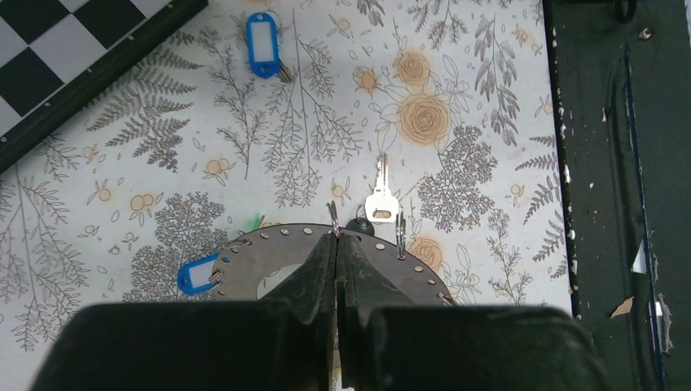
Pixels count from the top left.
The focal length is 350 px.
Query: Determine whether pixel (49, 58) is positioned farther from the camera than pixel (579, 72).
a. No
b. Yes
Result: a. No
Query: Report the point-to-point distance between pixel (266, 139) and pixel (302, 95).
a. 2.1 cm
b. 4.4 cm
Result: b. 4.4 cm
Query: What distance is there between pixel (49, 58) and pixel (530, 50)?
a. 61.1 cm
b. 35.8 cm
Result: b. 35.8 cm
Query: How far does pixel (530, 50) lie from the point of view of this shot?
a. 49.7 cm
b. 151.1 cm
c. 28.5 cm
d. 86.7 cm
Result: c. 28.5 cm
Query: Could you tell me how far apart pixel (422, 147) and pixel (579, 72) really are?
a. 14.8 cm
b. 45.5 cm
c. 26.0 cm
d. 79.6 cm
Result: a. 14.8 cm
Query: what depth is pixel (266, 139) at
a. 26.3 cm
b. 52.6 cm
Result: a. 26.3 cm
